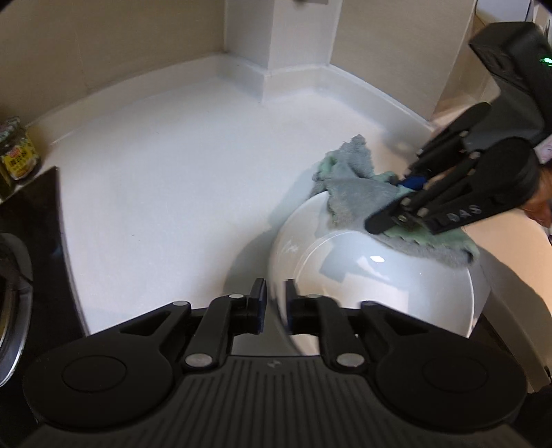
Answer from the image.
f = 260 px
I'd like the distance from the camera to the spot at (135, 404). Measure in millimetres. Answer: about 39 mm
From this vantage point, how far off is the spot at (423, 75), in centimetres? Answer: about 30.8 cm
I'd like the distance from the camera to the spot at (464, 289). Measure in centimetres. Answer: about 16.4 cm
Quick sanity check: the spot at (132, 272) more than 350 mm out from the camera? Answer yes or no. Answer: no
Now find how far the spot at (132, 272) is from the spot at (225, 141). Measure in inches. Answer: about 8.7 in
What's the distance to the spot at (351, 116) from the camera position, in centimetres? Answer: about 43.0 cm
